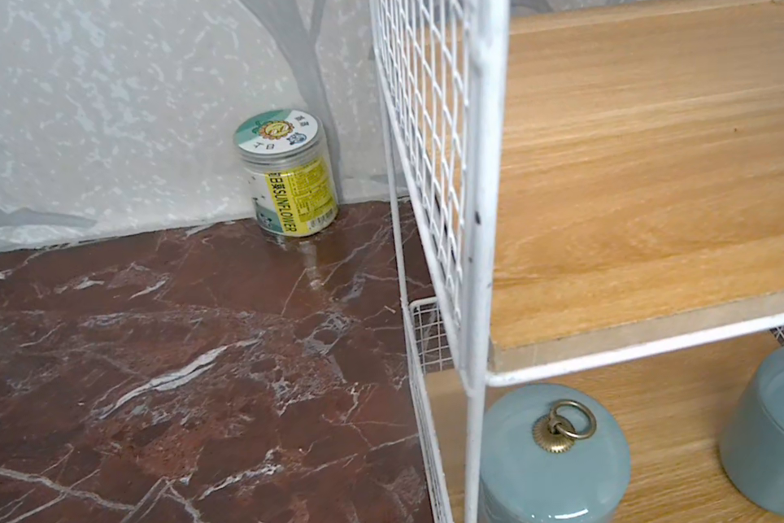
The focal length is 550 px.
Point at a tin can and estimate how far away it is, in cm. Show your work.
Position in the image: (280, 141)
Endpoints: (250, 184), (328, 162)
Apparent span = √((328 − 250)² + (184 − 162)²) = 81 px
Real span ≈ 7.3 cm
Depth = focal length × real span ÷ apparent span = 550 × 7.3 ÷ 81 = 49.6 cm
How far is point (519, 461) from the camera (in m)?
0.272
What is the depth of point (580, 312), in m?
0.136
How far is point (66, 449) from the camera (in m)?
0.392
